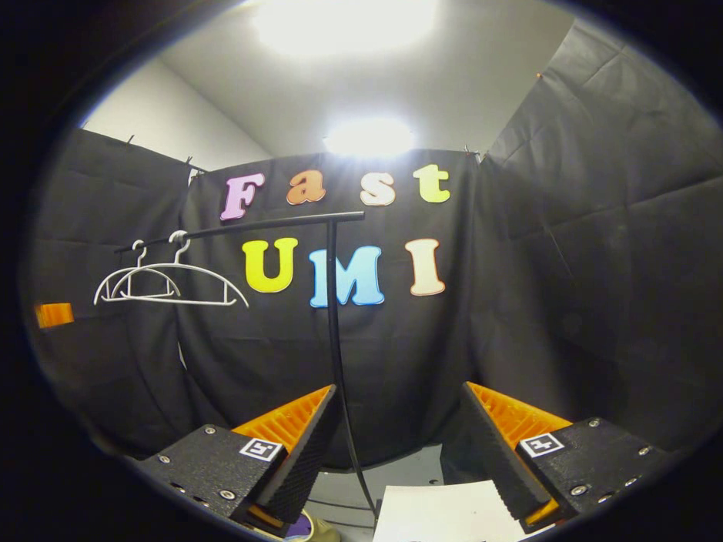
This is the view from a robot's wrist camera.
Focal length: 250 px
1. Give the depth of the surface at (570, 346) relative to the camera.
422 mm
2. please estimate depth for the surface at (393, 316)
1179 mm
3. depth of the surface at (573, 304)
435 mm
4. Which one is farther, camera-wise: the surface at (289, 110) or the surface at (418, 92)?
The surface at (289, 110)
5. Find the distance between the surface at (570, 346) and the surface at (418, 92).
2845 mm
